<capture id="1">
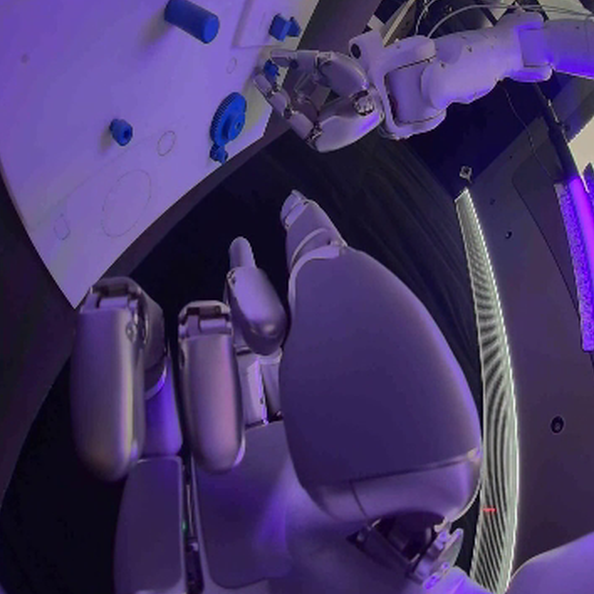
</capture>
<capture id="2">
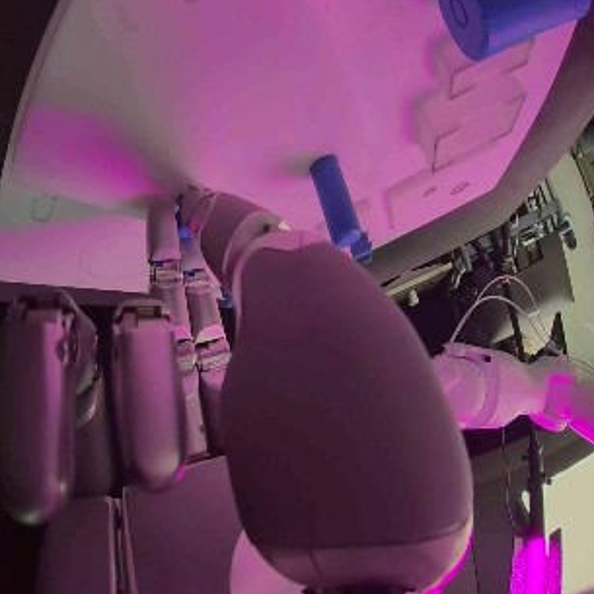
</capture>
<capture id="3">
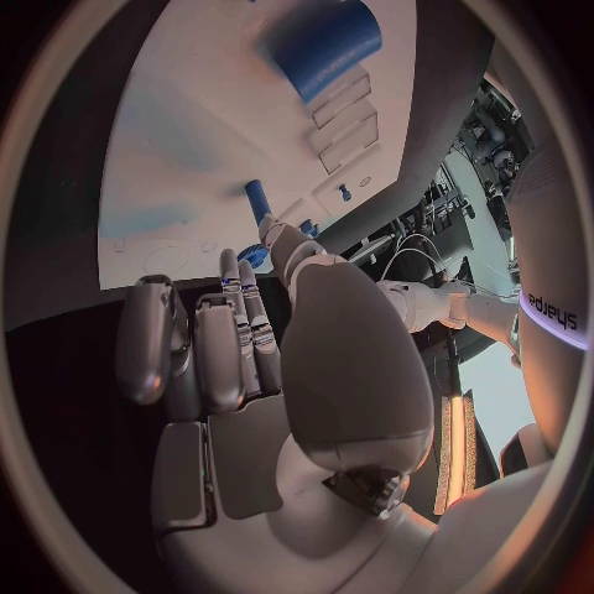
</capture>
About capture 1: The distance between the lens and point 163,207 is 0.24 m.
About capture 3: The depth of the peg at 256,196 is 0.14 m.
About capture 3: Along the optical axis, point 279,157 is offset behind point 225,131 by 0.05 m.
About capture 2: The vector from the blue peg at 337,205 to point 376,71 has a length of 0.05 m.
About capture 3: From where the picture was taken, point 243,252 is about 0.28 m away.
